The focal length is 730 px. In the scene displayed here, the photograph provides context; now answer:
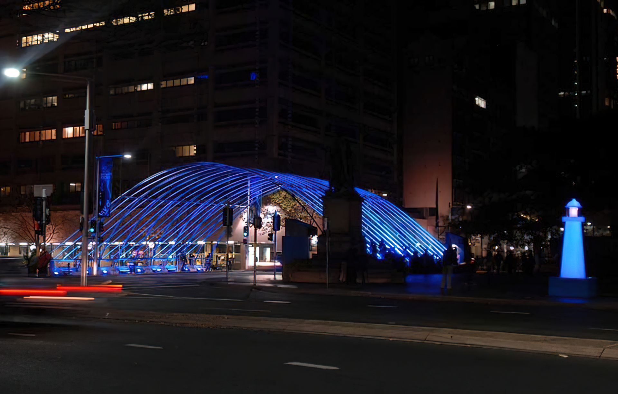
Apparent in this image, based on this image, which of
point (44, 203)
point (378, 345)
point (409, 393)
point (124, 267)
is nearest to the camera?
point (409, 393)

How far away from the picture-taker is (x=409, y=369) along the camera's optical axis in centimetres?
1086

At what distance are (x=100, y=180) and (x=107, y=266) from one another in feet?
47.3

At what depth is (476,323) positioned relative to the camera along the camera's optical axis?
1748 centimetres

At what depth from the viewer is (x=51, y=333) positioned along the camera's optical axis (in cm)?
1495

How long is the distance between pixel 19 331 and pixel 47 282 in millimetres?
22567

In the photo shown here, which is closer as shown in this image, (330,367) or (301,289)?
(330,367)

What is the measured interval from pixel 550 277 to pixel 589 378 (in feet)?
57.6

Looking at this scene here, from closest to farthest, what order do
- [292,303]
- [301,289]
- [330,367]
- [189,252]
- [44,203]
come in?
1. [330,367]
2. [292,303]
3. [301,289]
4. [44,203]
5. [189,252]

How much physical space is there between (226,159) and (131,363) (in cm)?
6879

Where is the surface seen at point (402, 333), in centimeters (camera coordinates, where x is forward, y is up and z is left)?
(1470, -275, -188)

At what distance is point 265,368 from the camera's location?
35.4ft

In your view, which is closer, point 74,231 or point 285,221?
point 285,221

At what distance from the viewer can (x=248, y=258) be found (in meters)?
67.9

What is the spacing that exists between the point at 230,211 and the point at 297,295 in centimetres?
972

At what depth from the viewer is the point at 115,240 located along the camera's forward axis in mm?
56469

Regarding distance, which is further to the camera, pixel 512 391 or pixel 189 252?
pixel 189 252

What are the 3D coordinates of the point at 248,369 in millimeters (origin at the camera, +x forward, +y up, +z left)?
(10773, -2539, 895)

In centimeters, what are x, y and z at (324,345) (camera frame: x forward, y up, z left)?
(1361, -276, -29)

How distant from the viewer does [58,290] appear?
23016 mm

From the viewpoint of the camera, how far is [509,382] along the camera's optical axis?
9.88m

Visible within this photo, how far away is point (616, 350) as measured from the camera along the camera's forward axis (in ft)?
40.1

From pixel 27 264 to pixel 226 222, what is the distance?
1725 cm
